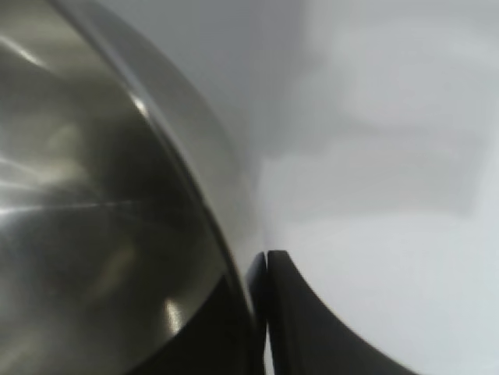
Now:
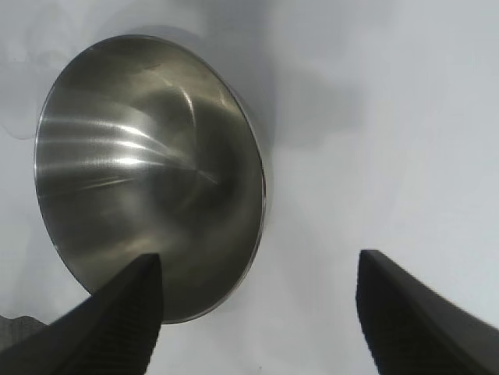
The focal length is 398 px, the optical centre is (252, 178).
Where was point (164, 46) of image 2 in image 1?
out of view
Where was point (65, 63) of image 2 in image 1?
out of view
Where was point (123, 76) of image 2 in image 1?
out of view
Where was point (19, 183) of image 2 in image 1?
out of view
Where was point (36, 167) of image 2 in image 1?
out of view
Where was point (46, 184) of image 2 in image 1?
out of view
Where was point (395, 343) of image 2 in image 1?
on the gripper
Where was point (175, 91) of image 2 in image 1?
out of view
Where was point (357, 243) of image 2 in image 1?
hidden
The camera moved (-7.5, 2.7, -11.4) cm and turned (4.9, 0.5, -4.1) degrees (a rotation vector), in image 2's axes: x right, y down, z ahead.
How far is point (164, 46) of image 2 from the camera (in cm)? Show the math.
Same point in image 1: out of view, so can't triangulate
Estimated depth ~ 28.5 cm
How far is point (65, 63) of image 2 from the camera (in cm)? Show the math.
Same point in image 1: out of view, so can't triangulate
Estimated depth ~ 41.5 cm
